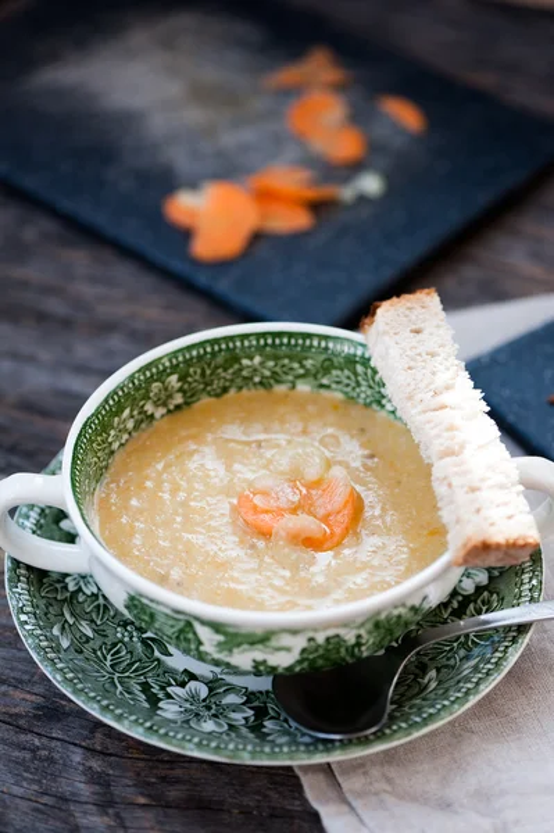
wondering how long the carrot slice garnish located at column 304, row 512 is
about 36 mm
Check whether the width of the toasted bread crust located at column 447, row 433 is under 52 mm. Answer yes or no.
yes
Measure the creamy soup for me, longest side.
about 102 mm
Measure the carrot shaving on slate located at column 292, row 185 for me, longest side.
about 43 mm
What's the camera's distance to the carrot slice garnish located at column 304, row 512?
about 510 mm
